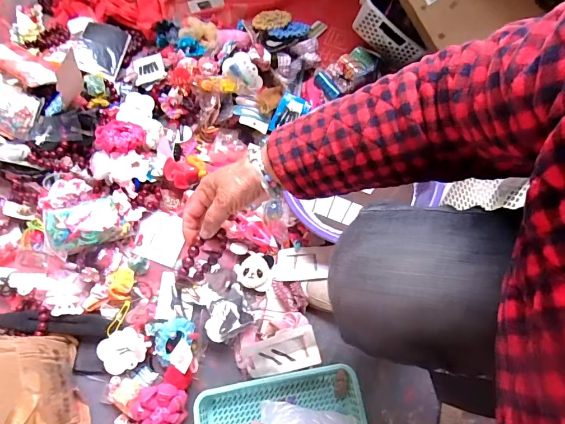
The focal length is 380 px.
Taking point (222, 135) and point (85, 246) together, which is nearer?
point (85, 246)

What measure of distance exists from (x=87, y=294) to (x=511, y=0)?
1159 mm

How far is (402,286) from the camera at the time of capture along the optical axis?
26.8 centimetres

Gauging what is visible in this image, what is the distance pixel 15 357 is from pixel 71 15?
81.4cm

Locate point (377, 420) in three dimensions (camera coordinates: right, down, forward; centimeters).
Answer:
(16.2, 35.6, 64.4)

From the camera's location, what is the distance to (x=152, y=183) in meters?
0.77

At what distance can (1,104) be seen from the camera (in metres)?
0.75

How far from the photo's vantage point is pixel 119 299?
68.5cm

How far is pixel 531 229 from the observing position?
0.20 m

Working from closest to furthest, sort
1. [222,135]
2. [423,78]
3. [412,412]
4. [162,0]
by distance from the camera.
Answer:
[423,78]
[412,412]
[222,135]
[162,0]

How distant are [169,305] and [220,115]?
1.311 feet

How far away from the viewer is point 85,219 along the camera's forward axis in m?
0.69

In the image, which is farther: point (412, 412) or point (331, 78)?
point (331, 78)

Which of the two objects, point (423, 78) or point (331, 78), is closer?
point (423, 78)

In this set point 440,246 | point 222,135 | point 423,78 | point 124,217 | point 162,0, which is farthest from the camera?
point 162,0

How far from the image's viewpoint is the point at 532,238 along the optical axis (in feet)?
0.66

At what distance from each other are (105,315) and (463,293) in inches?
24.47

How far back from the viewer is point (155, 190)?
0.77 m

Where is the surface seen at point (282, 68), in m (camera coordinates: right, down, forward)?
(0.000, -0.316, 0.835)

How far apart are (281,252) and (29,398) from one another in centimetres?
43.7

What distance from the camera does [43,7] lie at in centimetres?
97.4

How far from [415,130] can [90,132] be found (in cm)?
65.4

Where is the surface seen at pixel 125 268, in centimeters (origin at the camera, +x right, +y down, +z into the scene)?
(-30.2, 10.8, 72.9)
